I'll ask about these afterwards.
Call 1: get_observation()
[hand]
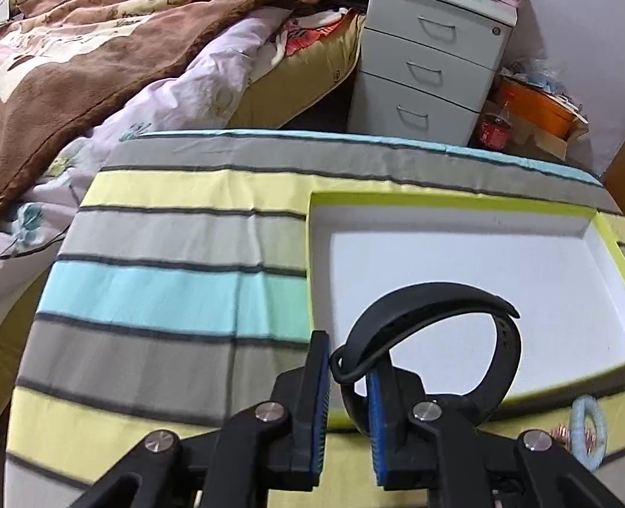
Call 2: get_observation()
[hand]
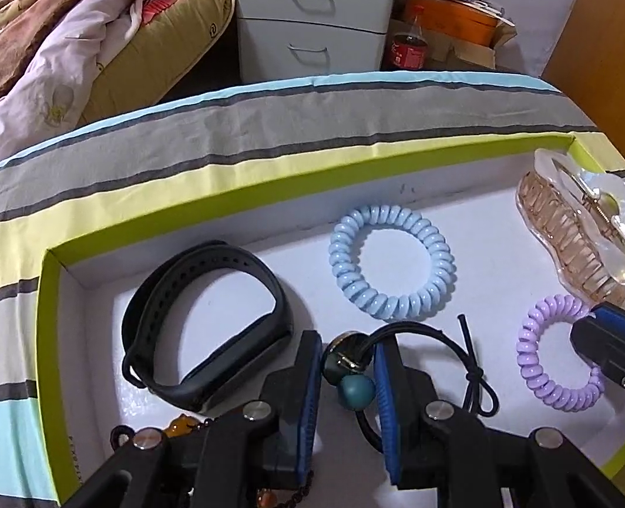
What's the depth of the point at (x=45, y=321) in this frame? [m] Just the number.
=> 0.102
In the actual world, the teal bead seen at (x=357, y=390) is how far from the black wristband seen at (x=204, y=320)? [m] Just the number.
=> 0.064
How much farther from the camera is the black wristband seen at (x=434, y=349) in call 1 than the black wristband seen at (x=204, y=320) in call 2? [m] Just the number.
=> 0.077
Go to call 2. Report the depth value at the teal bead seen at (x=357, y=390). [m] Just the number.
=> 0.112
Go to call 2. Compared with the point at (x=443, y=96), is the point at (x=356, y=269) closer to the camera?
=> Yes.
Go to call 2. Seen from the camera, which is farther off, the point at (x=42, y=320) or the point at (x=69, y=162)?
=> point at (x=69, y=162)
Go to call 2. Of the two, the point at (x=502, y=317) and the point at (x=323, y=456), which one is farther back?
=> point at (x=502, y=317)
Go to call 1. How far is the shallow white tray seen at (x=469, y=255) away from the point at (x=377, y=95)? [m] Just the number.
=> 0.882
